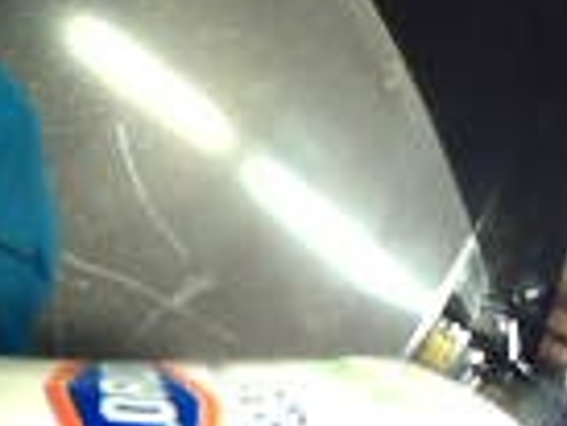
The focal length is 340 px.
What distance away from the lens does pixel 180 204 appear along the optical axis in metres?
0.25

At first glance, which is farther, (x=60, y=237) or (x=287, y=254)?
(x=287, y=254)

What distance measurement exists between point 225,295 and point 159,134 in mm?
150

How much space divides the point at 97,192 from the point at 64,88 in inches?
2.99

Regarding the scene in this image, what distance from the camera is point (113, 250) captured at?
23.0 centimetres

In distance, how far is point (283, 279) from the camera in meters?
0.32

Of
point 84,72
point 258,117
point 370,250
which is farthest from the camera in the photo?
point 370,250

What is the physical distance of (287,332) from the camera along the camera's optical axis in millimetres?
345

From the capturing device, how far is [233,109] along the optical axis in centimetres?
25.4

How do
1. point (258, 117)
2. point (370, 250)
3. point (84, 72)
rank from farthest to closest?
point (370, 250) → point (258, 117) → point (84, 72)

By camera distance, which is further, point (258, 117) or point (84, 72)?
point (258, 117)

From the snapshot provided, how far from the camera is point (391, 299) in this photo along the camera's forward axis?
416 mm

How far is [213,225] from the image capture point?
271mm

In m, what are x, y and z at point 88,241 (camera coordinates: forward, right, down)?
(0.218, -0.140, 0.018)

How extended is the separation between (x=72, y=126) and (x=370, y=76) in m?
0.26

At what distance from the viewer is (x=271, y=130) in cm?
27.5

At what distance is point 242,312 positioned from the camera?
30.7 centimetres

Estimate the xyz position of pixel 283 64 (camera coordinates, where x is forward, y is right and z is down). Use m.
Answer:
(0.267, 0.000, -0.125)

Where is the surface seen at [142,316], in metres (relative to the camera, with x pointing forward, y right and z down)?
(0.253, -0.115, 0.082)

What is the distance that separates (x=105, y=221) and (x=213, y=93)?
12.2cm

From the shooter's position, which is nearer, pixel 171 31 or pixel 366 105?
pixel 171 31

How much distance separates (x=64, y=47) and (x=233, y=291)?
0.24 m

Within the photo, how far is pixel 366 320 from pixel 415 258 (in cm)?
10.6
